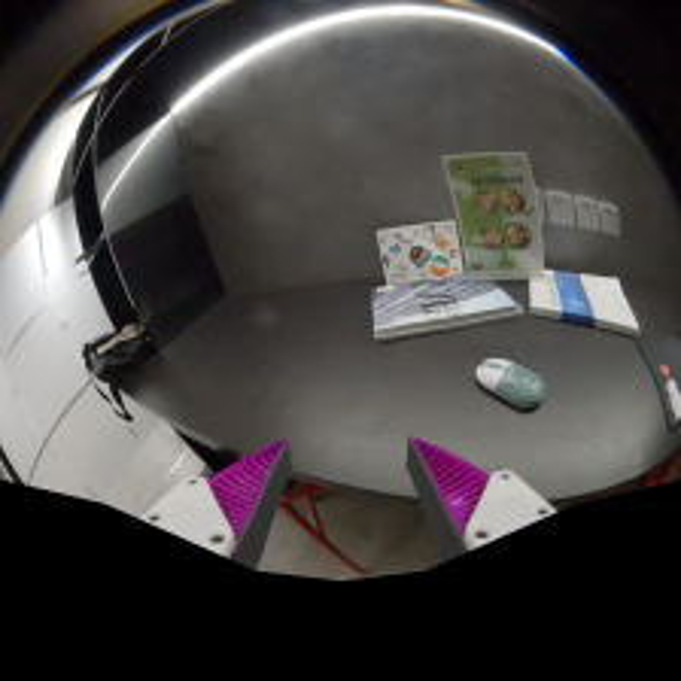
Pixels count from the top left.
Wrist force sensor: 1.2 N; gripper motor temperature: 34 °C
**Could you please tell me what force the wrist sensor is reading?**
The wrist force sensor is reading 1.2 N.

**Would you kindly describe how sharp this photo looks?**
The photo is rather soft and low in resolution, so small print is hard to read.

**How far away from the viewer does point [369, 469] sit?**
Approx. 274 millimetres.

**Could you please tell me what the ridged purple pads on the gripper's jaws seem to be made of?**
They seem to be made of a flexible plastic or rubber-like material.

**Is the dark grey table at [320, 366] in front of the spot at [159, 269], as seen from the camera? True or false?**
True.

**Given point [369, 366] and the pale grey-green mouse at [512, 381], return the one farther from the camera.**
Point [369, 366].

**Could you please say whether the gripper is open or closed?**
It is open.

